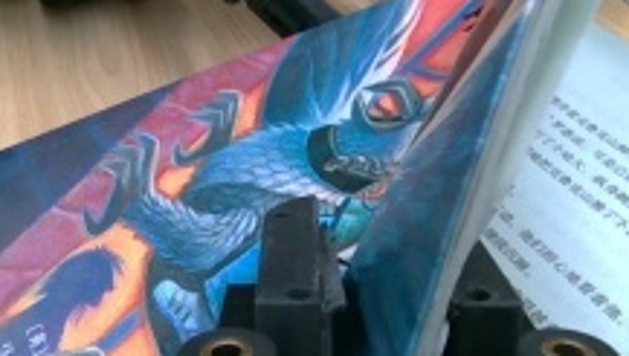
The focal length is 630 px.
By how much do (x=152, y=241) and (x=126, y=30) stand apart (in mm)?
182

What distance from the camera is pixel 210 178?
0.165 meters

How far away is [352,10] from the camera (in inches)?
11.81

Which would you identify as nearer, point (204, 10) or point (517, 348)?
point (517, 348)

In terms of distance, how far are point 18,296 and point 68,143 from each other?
57 millimetres

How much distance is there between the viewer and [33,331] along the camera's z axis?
0.133 m

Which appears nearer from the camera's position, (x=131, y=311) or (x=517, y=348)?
(x=517, y=348)

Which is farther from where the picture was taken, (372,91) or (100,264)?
(372,91)

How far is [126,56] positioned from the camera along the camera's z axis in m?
0.287

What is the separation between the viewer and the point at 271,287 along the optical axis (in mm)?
79

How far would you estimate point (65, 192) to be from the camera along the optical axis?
166 mm

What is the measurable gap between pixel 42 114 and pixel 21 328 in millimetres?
153

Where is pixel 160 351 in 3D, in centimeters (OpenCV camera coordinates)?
(-2.8, 3.2, 11.4)

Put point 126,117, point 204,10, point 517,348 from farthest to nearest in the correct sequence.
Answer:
point 204,10 > point 126,117 > point 517,348

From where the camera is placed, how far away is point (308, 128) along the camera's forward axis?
177mm

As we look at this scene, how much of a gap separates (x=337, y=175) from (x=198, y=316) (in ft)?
0.188

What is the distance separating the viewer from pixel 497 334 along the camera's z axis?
7.5cm

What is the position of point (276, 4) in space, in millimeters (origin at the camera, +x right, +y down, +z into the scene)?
(-14, -64, 235)

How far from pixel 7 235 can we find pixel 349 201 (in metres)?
0.085

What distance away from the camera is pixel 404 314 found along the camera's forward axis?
7.8cm

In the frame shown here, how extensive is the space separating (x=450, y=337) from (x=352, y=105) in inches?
4.45

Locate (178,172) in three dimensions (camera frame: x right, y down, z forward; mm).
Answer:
(-36, -1, 167)

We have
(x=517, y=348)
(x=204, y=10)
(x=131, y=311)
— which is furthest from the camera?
(x=204, y=10)
